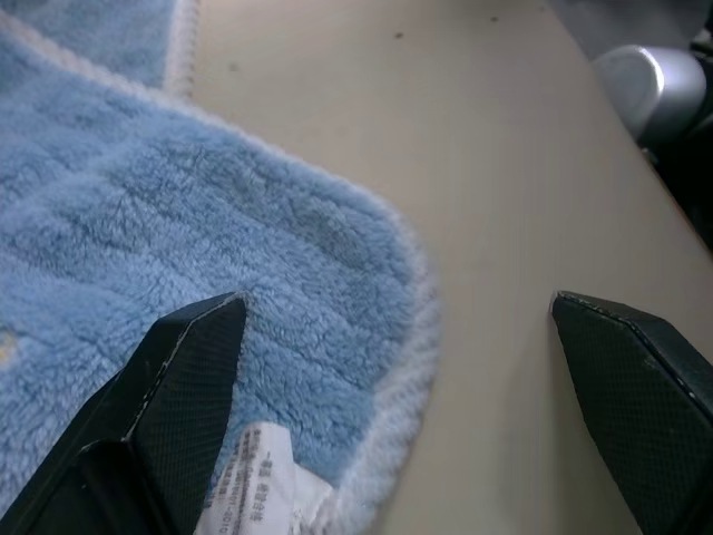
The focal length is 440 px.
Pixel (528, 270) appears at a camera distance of 4 in.
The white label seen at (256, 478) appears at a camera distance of 3 in.
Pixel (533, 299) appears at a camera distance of 4 in.
